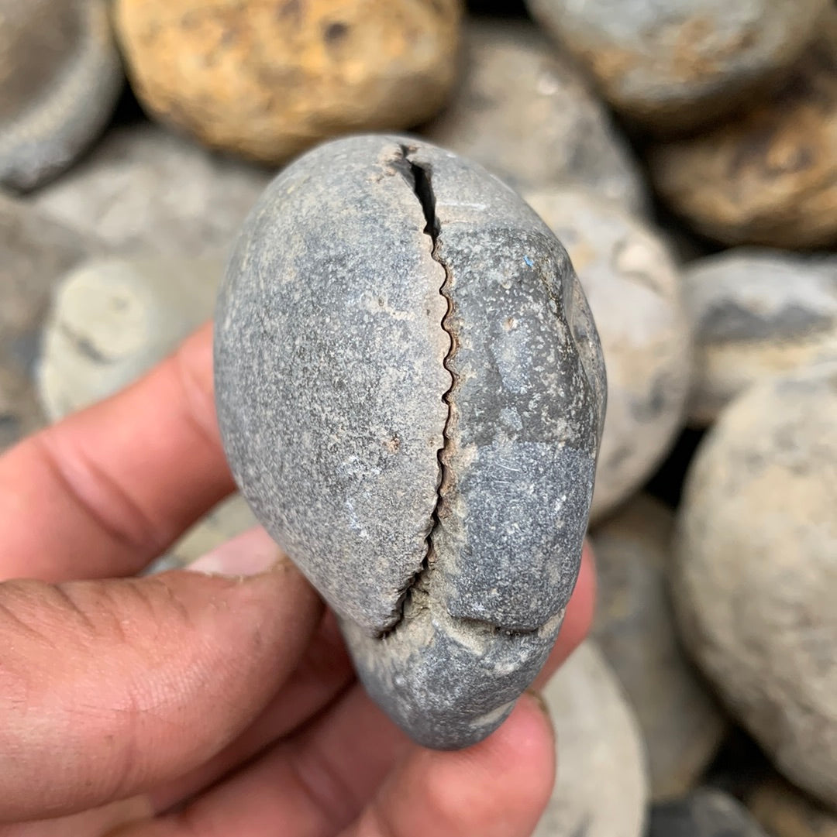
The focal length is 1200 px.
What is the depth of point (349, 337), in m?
0.150
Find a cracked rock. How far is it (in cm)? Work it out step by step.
Position in the image: (416, 416)
Edges: (358, 140), (479, 738)
Size in pixels = √((479 - 358)² + (738 - 140)²) = 610 px
Real size ≈ 7.8 cm
Distance from the camera = focal length × real size / size in pixels = 1200 × 7.8 / 610 = 15.3 cm
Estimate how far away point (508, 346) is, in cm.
14.7
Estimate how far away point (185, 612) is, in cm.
17.8
